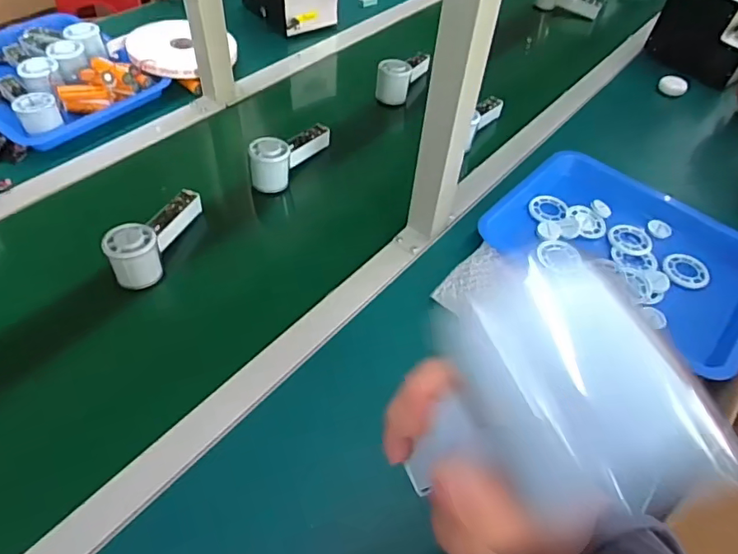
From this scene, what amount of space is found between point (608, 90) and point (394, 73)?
16.95 inches

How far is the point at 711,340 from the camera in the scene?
1.892 feet

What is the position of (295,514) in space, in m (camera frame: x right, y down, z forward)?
(-0.068, 0.221, 0.474)

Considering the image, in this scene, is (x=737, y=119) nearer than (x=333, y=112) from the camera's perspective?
Yes

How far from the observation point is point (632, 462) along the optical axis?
0.128 meters

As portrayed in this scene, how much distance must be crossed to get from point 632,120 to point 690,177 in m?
0.158

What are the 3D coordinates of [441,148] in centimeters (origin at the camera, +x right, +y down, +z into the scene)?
(8.1, -14.3, 57.0)

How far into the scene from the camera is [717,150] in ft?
2.844

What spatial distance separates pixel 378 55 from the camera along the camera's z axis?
104.6 centimetres

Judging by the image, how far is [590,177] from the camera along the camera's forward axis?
0.760m

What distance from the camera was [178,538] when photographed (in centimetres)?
44.1

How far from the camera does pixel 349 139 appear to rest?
3.799ft

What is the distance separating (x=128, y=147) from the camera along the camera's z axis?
2.497 feet

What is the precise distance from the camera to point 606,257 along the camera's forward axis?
0.668 m

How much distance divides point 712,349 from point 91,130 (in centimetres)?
89.2

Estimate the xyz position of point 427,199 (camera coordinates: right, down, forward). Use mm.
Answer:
(72, -95, 629)

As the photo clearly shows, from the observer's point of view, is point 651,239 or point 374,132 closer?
point 651,239

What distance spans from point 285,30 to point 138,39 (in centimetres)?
26.5

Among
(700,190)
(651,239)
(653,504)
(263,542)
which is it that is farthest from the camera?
(700,190)

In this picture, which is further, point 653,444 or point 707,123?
point 707,123

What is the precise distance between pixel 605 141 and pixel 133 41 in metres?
0.884

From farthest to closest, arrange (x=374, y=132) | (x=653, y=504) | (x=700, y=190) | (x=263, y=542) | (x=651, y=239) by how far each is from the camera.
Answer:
(x=374, y=132) → (x=700, y=190) → (x=651, y=239) → (x=263, y=542) → (x=653, y=504)

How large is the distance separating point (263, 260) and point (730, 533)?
35.18 inches
